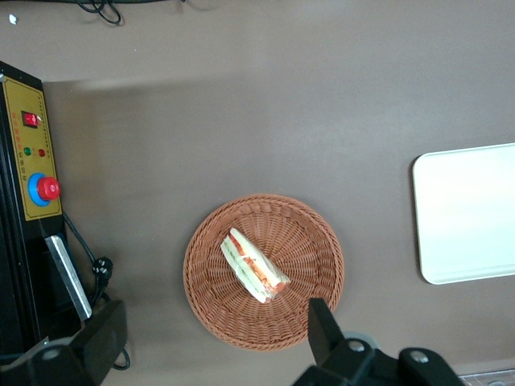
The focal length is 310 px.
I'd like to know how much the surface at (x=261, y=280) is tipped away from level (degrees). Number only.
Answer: 41
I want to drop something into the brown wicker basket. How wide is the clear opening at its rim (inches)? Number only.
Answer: 11
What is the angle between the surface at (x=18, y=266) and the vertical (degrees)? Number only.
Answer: 65
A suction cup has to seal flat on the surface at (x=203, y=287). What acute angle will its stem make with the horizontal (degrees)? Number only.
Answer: 36
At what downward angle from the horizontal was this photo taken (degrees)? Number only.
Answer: 87
